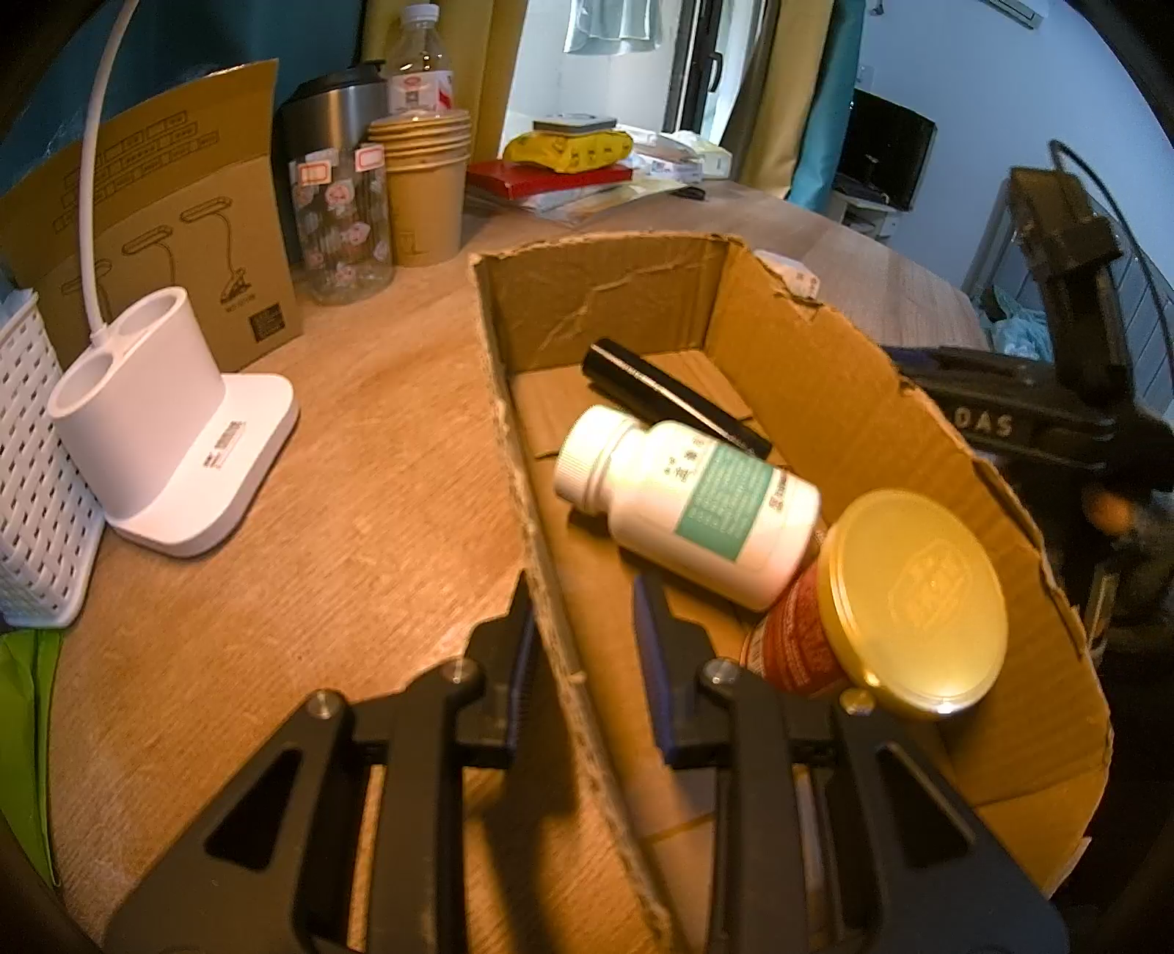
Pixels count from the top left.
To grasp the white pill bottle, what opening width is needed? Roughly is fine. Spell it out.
four centimetres

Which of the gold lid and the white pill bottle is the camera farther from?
the white pill bottle

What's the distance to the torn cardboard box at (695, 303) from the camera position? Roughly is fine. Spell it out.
twenty-one centimetres

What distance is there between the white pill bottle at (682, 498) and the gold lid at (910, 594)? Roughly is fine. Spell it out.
six centimetres

